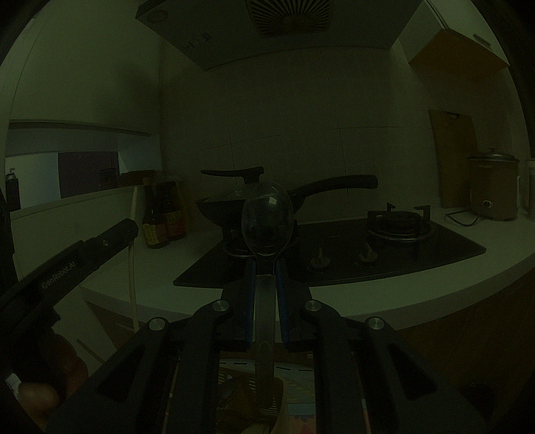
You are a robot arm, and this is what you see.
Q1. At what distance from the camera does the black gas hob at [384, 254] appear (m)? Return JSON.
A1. {"value_m": 0.392}

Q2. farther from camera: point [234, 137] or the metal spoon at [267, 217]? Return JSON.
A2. {"value": "point [234, 137]"}

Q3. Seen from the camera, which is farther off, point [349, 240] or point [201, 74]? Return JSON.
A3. {"value": "point [201, 74]"}

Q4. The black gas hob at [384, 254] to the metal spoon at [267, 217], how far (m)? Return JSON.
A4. {"value_m": 0.377}

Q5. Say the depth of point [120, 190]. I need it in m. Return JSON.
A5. {"value_m": 0.617}

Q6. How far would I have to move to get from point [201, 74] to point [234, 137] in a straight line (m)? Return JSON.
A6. {"value_m": 0.387}

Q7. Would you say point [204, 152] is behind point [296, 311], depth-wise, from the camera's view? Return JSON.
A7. {"value": true}

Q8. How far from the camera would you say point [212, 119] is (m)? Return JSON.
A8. {"value_m": 0.812}

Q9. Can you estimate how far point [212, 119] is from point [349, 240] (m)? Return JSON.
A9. {"value_m": 0.741}

